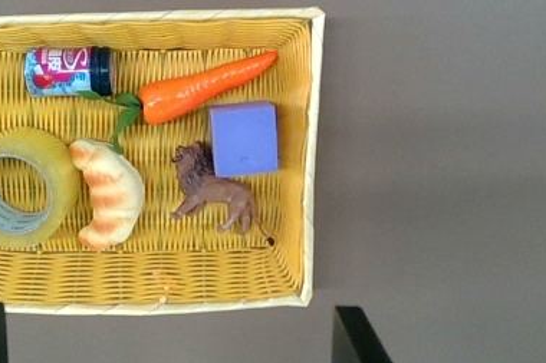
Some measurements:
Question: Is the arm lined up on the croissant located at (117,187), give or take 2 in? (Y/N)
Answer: N.

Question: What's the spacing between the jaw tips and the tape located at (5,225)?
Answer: 436 mm.

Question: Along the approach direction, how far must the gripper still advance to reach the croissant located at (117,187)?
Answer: 375 mm.

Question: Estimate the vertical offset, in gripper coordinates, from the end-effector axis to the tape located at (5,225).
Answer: Down by 93 mm.

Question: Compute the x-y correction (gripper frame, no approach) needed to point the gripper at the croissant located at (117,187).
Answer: Left by 78 mm, then down by 52 mm.

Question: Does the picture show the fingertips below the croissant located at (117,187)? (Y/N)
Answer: Y.

